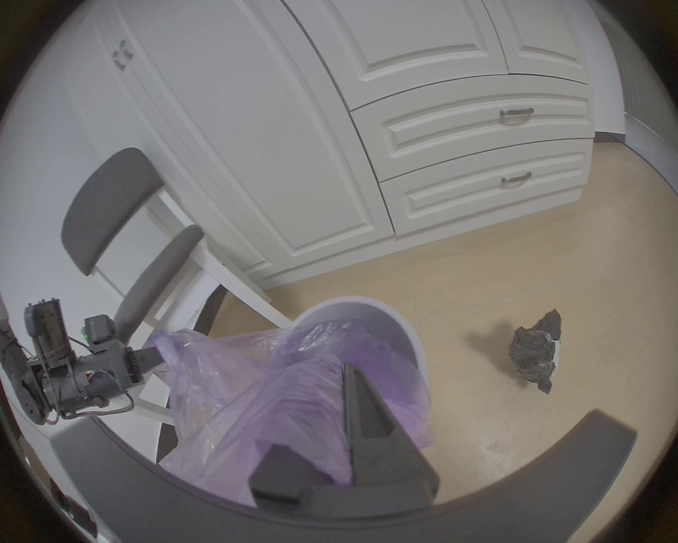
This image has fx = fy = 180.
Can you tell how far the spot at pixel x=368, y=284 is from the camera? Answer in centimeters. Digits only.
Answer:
58.4
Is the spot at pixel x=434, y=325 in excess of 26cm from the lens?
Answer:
yes
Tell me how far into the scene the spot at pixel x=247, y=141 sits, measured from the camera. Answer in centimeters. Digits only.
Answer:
35.5
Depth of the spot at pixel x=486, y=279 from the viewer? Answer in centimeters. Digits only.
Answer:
40.9
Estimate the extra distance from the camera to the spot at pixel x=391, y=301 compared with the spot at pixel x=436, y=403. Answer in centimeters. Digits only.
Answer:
21.0
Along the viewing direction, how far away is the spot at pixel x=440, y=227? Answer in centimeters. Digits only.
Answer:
52.2
